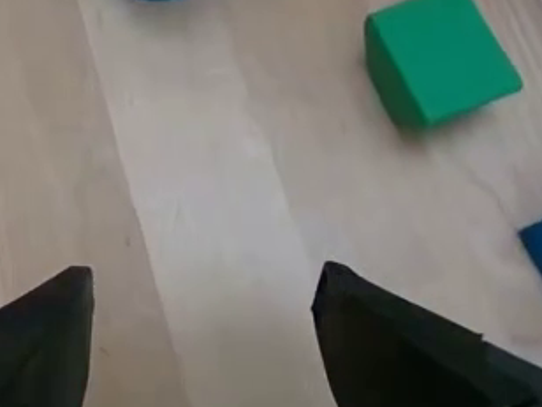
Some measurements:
Q1. Estimate how far from the lens the spot at pixel (x=208, y=279) is.
A. 89 mm
B. 177 mm
C. 45 mm
D. 22 mm
A1. B

Q2. Estimate how far from the lens the spot at pixel (x=88, y=226) is.
A. 178 mm
B. 358 mm
C. 718 mm
D. 89 mm
A2. A

Q3. Estimate how far from the lens the spot at pixel (x=134, y=273) is.
A. 64 mm
B. 107 mm
C. 176 mm
A3. C

Q4. Estimate how far from the lens the spot at pixel (x=143, y=74) is.
A. 123 mm
B. 190 mm
A4. B

Q5. Estimate how far from the lens the spot at pixel (x=13, y=85) is.
A. 379 mm
B. 187 mm
C. 92 mm
A5. B

